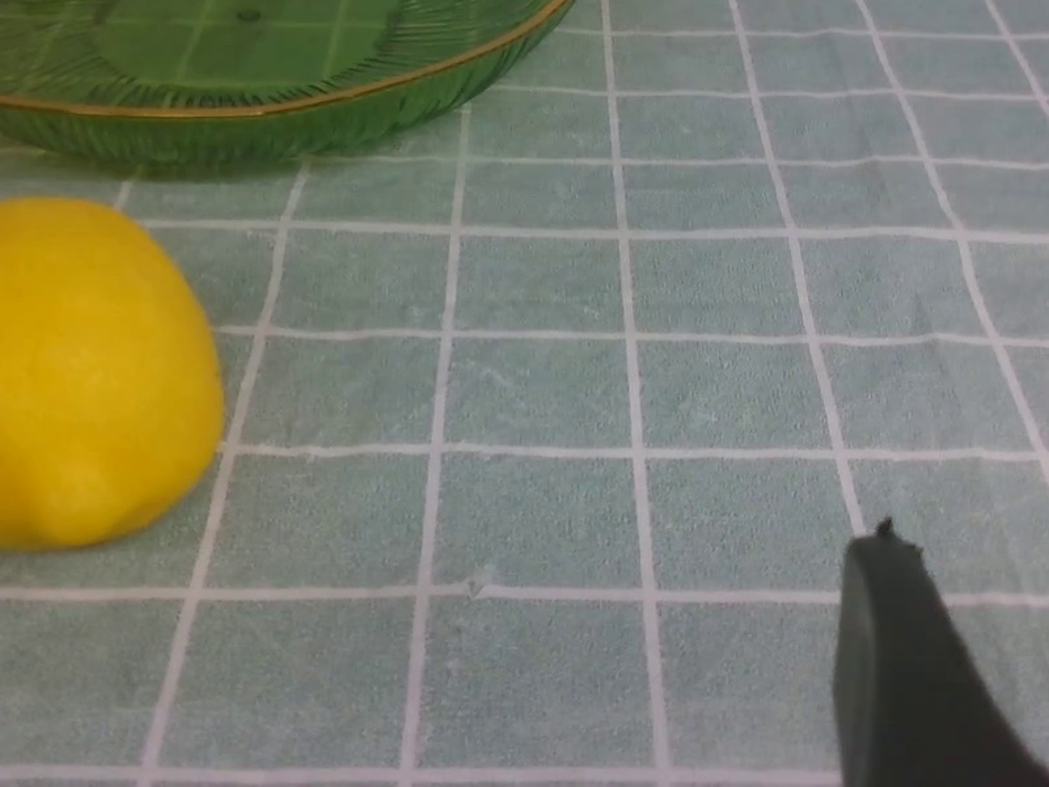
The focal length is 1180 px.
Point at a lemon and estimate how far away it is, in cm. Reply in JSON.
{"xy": [47, 356], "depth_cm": 23.2}
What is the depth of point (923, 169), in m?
0.371
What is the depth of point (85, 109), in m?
0.323
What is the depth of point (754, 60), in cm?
41.8
